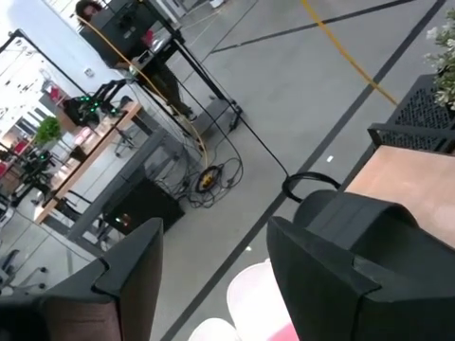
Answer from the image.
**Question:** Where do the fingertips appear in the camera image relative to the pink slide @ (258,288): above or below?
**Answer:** above

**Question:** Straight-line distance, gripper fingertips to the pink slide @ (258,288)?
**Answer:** about 278 mm

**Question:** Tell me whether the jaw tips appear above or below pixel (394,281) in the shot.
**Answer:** above

